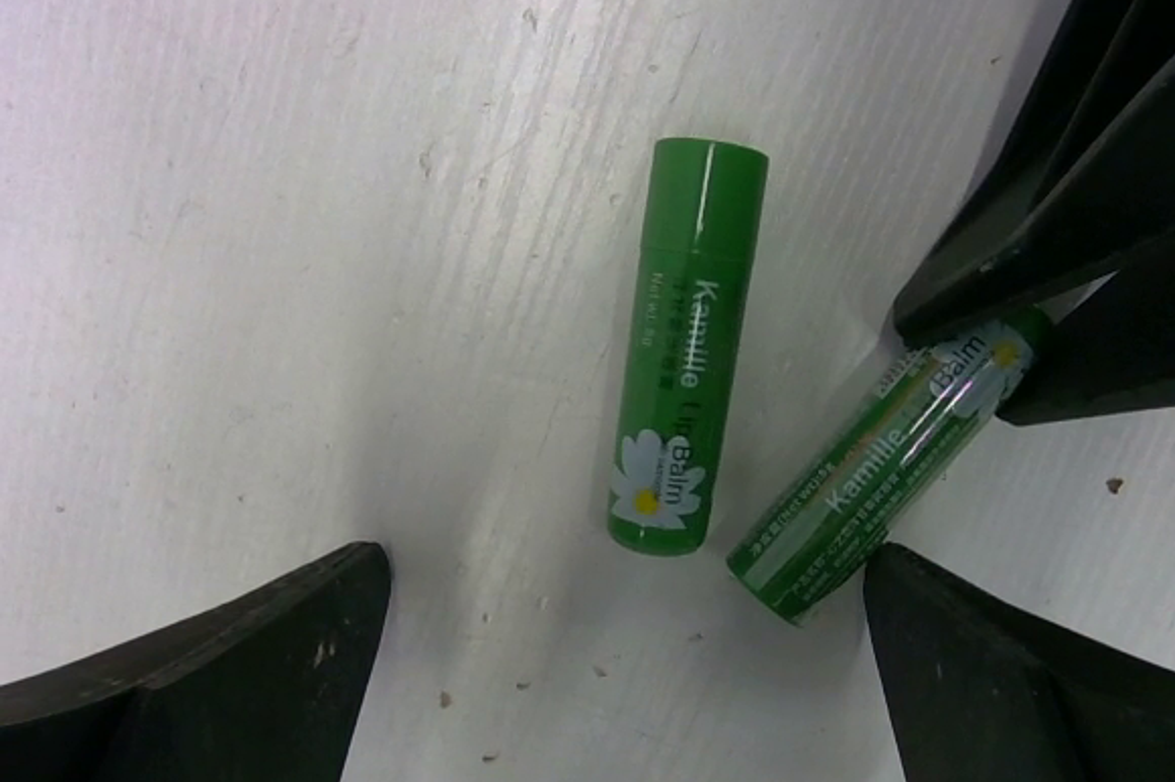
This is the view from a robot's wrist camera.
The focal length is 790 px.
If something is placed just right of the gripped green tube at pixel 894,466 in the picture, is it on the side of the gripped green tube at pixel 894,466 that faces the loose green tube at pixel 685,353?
no
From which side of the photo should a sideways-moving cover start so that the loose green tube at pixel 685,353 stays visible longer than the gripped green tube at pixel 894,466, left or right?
right
